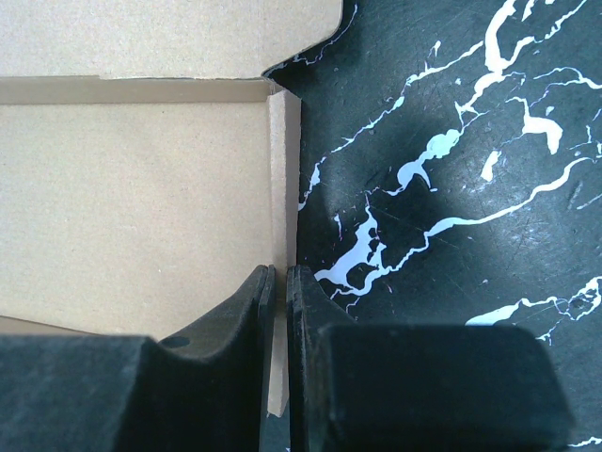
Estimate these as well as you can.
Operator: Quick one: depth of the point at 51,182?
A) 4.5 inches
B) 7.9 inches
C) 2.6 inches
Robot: B) 7.9 inches
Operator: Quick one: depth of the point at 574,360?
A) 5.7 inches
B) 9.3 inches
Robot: A) 5.7 inches
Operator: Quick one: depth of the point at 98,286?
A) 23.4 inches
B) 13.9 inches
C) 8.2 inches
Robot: C) 8.2 inches
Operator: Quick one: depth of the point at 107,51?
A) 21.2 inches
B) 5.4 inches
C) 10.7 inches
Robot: B) 5.4 inches
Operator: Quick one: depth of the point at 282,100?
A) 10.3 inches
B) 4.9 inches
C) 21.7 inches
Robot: B) 4.9 inches
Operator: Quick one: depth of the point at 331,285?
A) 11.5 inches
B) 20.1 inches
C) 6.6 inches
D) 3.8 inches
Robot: C) 6.6 inches
